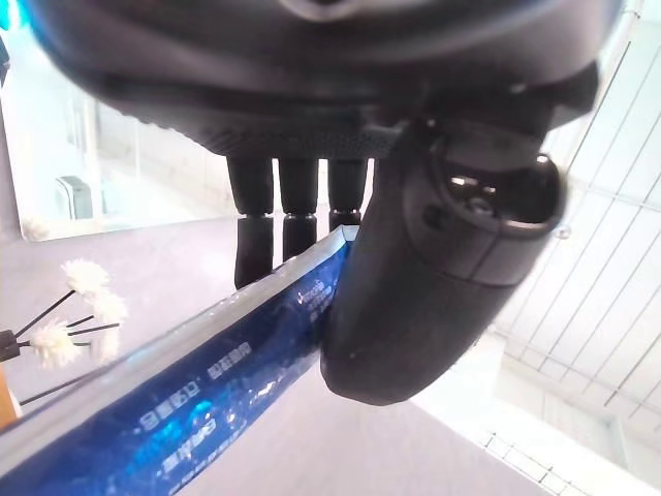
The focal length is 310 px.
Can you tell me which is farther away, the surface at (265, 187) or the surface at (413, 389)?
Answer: the surface at (265, 187)
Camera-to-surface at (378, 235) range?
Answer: 2.4 inches
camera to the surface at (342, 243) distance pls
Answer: 4.9 inches
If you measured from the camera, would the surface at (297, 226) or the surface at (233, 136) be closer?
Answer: the surface at (233, 136)
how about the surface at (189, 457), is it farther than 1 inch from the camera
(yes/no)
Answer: yes
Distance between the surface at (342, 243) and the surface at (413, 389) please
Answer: 2.6 inches
